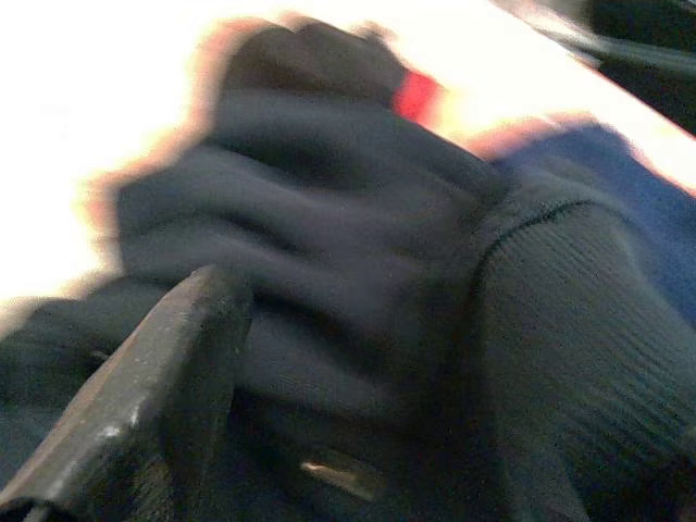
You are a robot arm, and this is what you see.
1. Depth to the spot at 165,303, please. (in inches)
3.0 inches.
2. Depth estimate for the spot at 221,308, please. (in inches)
3.1 inches.
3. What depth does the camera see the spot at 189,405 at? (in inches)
2.6 inches.
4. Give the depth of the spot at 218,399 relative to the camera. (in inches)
3.0 inches.
